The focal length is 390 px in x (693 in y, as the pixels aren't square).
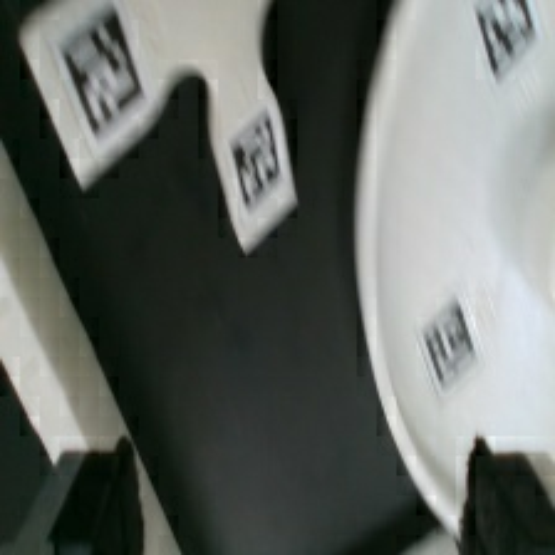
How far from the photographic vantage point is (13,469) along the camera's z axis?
224 millimetres

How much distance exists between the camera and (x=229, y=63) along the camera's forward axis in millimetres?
188

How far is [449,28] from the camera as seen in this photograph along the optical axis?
18.1 cm

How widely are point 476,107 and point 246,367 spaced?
0.14 m

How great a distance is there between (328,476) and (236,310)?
0.08 metres

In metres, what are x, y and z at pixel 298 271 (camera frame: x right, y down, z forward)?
(0.009, -0.001, 0.210)

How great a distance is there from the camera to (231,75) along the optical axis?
189mm

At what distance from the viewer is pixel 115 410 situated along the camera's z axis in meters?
0.22

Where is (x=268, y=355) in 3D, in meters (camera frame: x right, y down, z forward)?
(-0.007, 0.026, 0.219)

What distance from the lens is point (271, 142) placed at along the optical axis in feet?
0.64

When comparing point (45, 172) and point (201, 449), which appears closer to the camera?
point (45, 172)

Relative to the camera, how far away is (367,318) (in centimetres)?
20.3

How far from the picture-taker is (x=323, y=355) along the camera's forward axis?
219mm

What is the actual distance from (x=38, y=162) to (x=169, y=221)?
0.07m

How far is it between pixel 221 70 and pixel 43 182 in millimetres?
99

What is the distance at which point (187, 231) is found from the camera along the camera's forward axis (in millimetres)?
206

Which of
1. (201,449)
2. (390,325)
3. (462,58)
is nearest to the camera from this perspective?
(462,58)

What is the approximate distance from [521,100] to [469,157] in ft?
0.09

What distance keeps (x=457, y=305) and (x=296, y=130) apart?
9.9cm

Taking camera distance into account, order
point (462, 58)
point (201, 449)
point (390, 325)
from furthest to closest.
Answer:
point (201, 449)
point (390, 325)
point (462, 58)

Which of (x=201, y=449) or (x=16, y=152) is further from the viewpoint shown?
(x=201, y=449)

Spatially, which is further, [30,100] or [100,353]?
[100,353]

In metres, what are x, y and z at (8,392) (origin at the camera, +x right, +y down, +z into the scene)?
(-0.149, 0.037, 0.214)
